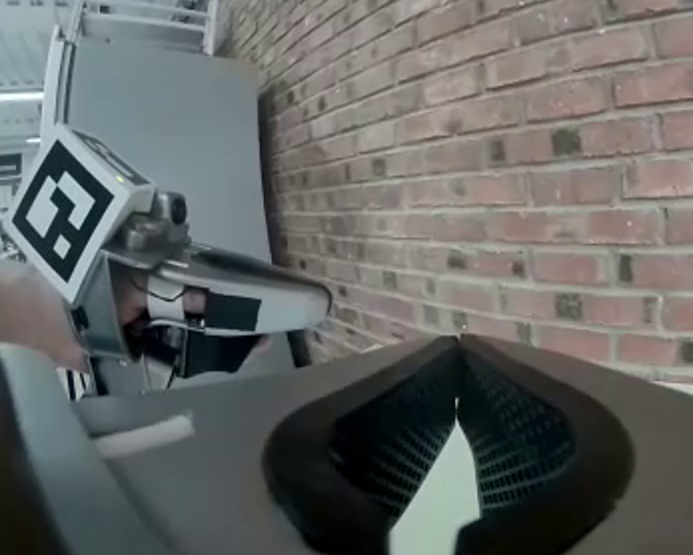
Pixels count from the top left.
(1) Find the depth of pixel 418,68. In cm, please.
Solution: Around 42.9 centimeters.
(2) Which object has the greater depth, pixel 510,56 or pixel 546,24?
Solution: Pixel 510,56.
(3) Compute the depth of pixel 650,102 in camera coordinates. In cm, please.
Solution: Around 18.1 centimeters.
